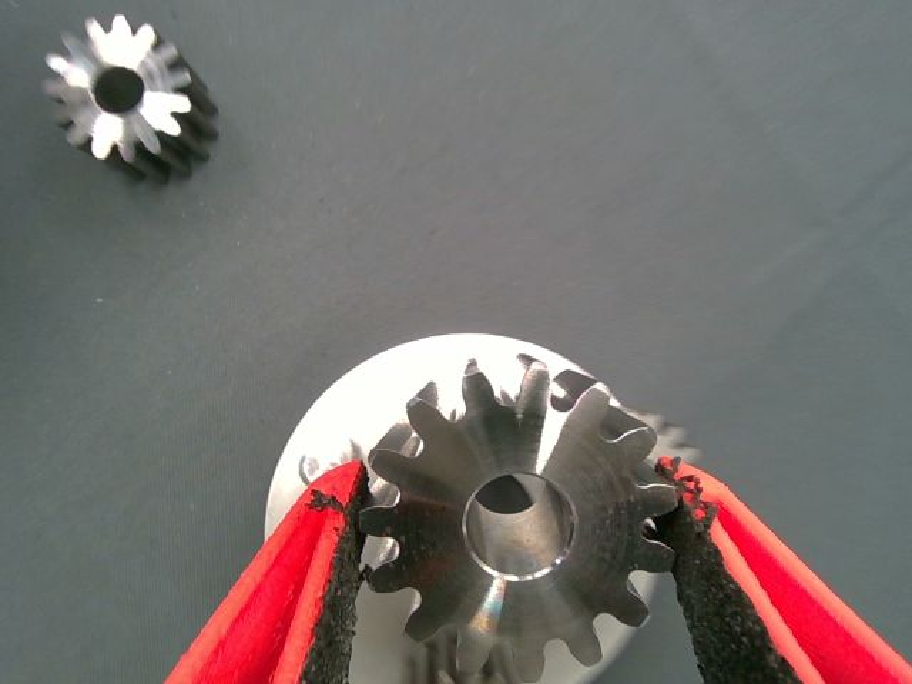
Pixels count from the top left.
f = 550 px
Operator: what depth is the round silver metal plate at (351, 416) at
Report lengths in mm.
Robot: 175
